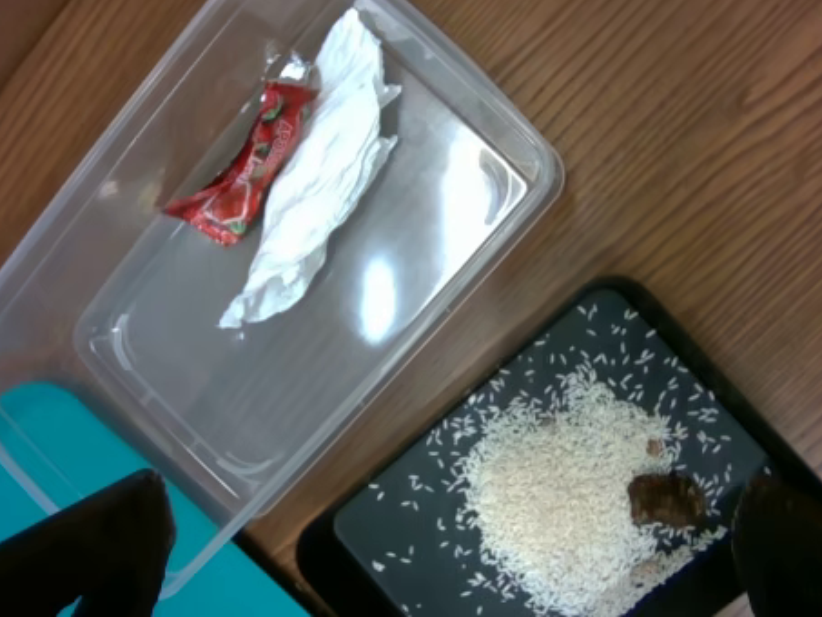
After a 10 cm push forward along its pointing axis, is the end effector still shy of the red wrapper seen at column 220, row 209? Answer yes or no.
Yes.
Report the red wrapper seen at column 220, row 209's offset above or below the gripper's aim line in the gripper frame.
The up/down offset of the red wrapper seen at column 220, row 209 from the tool axis, in the gripper's frame, is 1.5 in down.
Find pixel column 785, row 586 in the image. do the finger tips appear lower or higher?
In the image, the finger tips appear higher than pixel column 785, row 586.
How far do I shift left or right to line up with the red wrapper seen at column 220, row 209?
For the red wrapper seen at column 220, row 209: 5.8 in to the left.
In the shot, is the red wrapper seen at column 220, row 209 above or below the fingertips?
In the shot, the red wrapper seen at column 220, row 209 is above the fingertips.
